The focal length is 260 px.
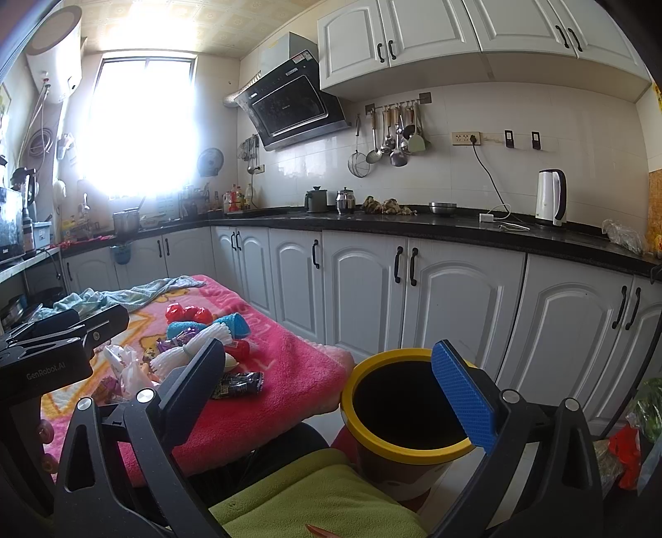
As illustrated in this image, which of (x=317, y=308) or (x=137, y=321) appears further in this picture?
(x=317, y=308)

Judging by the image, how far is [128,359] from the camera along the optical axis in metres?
0.30

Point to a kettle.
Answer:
(548, 198)

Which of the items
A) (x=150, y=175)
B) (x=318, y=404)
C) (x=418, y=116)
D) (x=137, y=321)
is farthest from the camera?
(x=150, y=175)

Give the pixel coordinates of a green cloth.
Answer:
(322, 495)

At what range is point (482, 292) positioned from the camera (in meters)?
0.67

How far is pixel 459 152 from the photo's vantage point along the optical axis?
106.3 centimetres

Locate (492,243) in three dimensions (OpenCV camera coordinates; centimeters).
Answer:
(45.8, -8.1, 60.1)

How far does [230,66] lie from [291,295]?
2.81 m

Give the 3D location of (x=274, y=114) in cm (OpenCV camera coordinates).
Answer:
(-41.4, -120.6, 163.6)

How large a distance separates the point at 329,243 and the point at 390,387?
677mm

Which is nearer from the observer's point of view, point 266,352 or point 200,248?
point 266,352

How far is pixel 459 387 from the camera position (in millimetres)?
83

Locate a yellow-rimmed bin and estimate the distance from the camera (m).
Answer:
(407, 409), 0.498 m

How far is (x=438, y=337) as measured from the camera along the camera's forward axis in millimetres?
800

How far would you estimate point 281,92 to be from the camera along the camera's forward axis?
1.43 meters

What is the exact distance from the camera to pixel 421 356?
1.585 feet

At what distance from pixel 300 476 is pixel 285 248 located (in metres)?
1.12

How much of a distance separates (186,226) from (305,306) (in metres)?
1.21

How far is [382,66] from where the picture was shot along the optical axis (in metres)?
0.90
